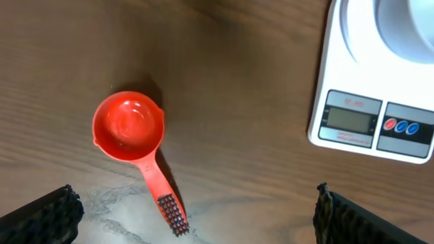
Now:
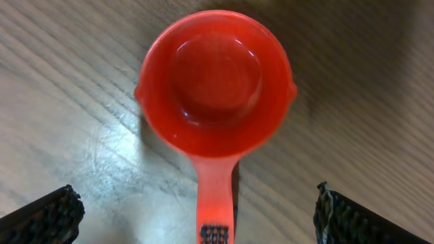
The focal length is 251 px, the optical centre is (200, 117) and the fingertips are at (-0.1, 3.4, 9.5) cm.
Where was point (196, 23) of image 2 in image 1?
[112, 100]
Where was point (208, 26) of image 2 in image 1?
[117, 100]
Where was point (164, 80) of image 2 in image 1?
[107, 133]
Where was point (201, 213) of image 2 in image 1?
[153, 191]
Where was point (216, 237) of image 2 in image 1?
[168, 203]
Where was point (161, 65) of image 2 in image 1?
[102, 123]
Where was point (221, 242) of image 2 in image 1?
[172, 205]
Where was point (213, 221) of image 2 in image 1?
[161, 193]
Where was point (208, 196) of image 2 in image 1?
[152, 181]
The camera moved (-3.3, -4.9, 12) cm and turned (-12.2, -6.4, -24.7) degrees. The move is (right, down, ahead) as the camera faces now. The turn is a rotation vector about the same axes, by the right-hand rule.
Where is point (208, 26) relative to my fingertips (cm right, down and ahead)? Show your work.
Match in image 1: (117, 100)
Lens distortion: small
Without the rotation = (117, 100) rotated by (12.2, 6.4, 24.7) degrees = (169, 19)
Parallax in x = 169 - 208 = -39 px
Pixels from centre = 169 - 200 = -31 px
Depth = (focal length * move right - pixels from centre * move ahead) / parallax = (251 * (-3.3) - (-31) * 12) / (-39) = (-828.3 - (-372)) / (-39) = -456.3 / (-39) = 11.7 cm
Right of the camera = (x - centre x) * depth / focal length = (208 - 200) * 11.7 / 251 = 0.4 cm
Down from the camera = (y - centre y) * depth / focal length = (26 - 117) * 11.7 / 251 = -4.2 cm
From the fingertips = (right, down, depth) - fingertips = (0.4, -4.2, 11.7) - (-0.1, 3.4, 9.5) = (0.5, -7.6, 2.2) cm
Is that point where the fingertips would close? no
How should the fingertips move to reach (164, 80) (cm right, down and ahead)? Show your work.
Match in image 1: (107, 133)
Lens distortion: small
Without the rotation = (107, 133) rotated by (12.2, 6.4, 24.7) degrees = (148, 47)
Parallax in y = 47 - 80 = -33 px
Pixels from centre = 47 - 117 = -70 px
Depth = (focal length * move down - pixels from centre * move ahead) / parallax = (251 * (-4.9) - (-70) * 12) / (-33) = (-1229.9 - (-840)) / (-33) = -389.9 / (-33) = 11.8 cm
Right of the camera = (x - centre x) * depth / focal length = (164 - 200) * 11.8 / 251 = -1.7 cm
Down from the camera = (y - centre y) * depth / focal length = (80 - 117) * 11.8 / 251 = -1.7 cm
From the fingertips = (right, down, depth) - fingertips = (-1.7, -1.7, 11.8) - (-0.1, 3.4, 9.5) = (-1.6, -5.1, 2.3) cm
Is that point where the fingertips would close? no
